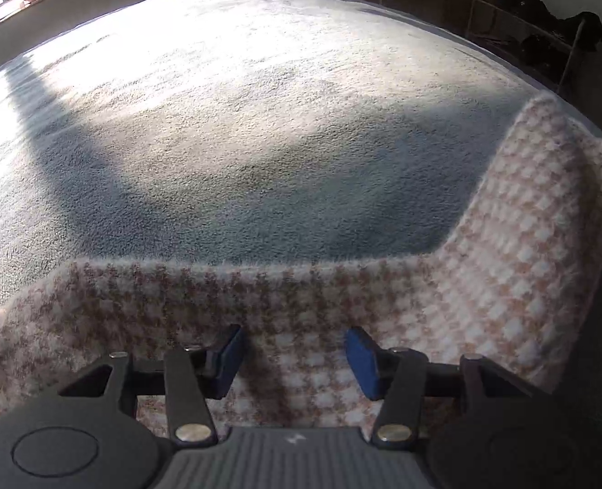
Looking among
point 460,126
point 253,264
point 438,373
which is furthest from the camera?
point 460,126

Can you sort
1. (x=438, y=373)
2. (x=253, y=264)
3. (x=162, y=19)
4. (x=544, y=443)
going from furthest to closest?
1. (x=162, y=19)
2. (x=253, y=264)
3. (x=438, y=373)
4. (x=544, y=443)

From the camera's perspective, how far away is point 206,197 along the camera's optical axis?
0.737 ft

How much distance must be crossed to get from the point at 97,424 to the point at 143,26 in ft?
2.323

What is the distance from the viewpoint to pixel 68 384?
6.8 centimetres

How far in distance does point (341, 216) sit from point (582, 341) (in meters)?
0.184

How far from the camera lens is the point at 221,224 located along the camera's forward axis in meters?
0.211

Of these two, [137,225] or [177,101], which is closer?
[137,225]

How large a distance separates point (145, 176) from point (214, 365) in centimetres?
18.9

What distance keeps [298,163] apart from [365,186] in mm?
51

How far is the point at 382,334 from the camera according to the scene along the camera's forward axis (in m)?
0.164

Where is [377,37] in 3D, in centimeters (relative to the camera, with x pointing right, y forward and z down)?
(11.5, 43.7, -31.1)

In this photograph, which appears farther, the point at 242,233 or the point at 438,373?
the point at 242,233

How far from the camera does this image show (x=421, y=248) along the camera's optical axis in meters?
0.200

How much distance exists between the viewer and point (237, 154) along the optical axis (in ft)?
0.828

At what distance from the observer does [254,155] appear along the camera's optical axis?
0.251 m

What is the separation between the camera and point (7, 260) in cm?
19.1

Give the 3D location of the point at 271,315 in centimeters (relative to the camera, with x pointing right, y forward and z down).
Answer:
(-1.4, 15.5, 3.2)

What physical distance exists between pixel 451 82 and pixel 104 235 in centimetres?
39.5

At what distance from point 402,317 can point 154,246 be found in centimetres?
15.1

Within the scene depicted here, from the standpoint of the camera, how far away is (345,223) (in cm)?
21.1

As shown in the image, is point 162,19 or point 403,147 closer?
point 403,147

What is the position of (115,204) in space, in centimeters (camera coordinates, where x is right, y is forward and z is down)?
(-13.4, 22.2, -3.0)
